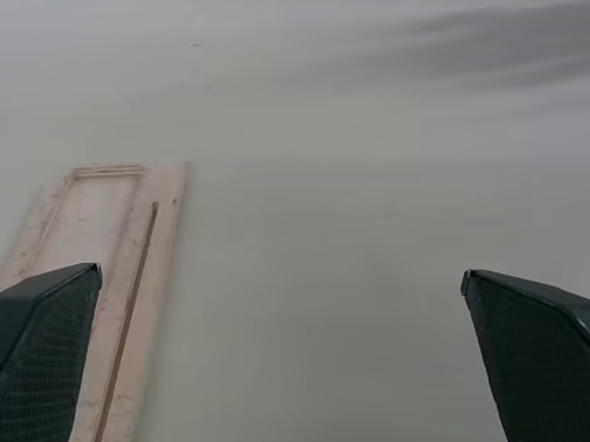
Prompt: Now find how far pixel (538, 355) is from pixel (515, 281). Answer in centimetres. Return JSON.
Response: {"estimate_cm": 1.7}

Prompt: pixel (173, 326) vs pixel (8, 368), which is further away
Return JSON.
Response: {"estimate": "pixel (173, 326)"}

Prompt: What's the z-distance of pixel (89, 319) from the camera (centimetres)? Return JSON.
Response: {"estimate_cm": 9.3}

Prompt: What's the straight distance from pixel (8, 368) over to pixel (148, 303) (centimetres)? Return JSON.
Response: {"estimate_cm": 13.0}

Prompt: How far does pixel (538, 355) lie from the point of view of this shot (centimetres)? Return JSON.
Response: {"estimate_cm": 8.0}

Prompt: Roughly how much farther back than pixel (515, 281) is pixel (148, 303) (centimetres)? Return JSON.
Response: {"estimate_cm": 9.3}

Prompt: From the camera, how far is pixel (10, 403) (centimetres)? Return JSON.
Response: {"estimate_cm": 6.0}

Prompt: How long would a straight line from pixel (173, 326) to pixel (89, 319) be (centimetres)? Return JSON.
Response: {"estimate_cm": 9.6}

